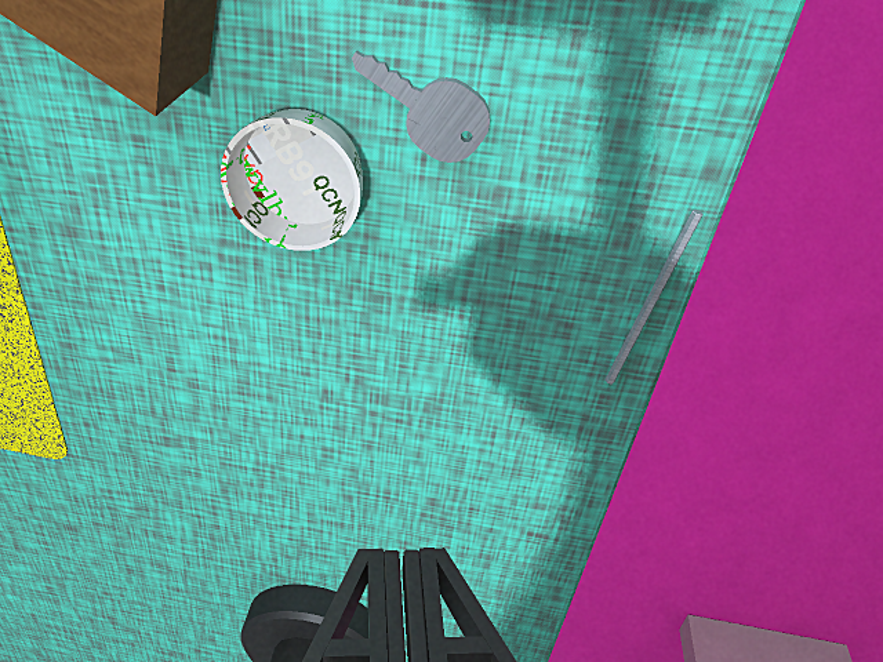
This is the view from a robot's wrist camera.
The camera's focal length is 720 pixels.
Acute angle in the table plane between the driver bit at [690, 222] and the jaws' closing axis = 81°
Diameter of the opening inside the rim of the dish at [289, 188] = 4.6 cm
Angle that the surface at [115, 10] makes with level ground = 25°
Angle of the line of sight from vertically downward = 37°
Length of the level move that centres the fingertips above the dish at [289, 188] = 6.6 cm
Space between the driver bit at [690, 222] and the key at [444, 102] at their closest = 7.6 cm
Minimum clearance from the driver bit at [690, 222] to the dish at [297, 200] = 11.2 cm
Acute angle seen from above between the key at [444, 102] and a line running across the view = 35°
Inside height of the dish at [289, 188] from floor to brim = 1.3 cm
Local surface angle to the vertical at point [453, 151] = 90°
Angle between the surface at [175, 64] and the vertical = 0°
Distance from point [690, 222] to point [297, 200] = 14.0 cm
